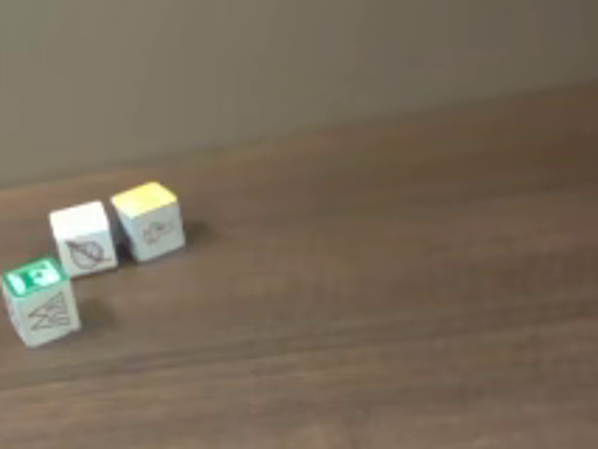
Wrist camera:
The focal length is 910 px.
Estimate how far the spot at pixel column 26, row 279 lies from the spot at pixel column 155, row 158 in the physical scene. I need it in millimetres.
Answer:
201 millimetres
What's the camera depth reading for the spot at pixel column 571, row 282, in millimetres?
Answer:
458 millimetres
Which is nearer in depth, the spot at pixel column 546, row 57 or the spot at pixel column 307, row 433?
Answer:
the spot at pixel column 307, row 433
What's farther from the viewpoint: the spot at pixel column 461, row 343 or the spot at pixel column 214, row 96?
Answer:
the spot at pixel column 214, row 96
The spot at pixel column 26, row 279 — depth, in millimetres?
Answer:
440 millimetres
distance camera the spot at pixel column 155, row 158
I need it in millimetres.
Answer:
624 millimetres
